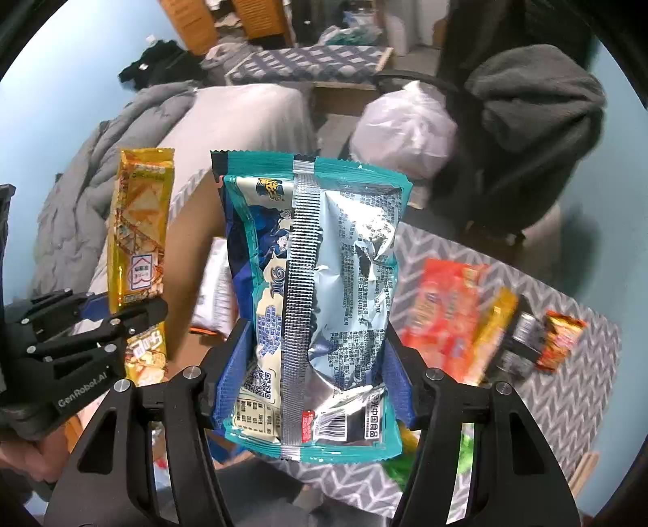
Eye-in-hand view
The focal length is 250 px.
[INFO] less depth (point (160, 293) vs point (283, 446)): point (283, 446)
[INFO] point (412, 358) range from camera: 8.9 centimetres
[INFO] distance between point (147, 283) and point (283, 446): 13.2 centimetres
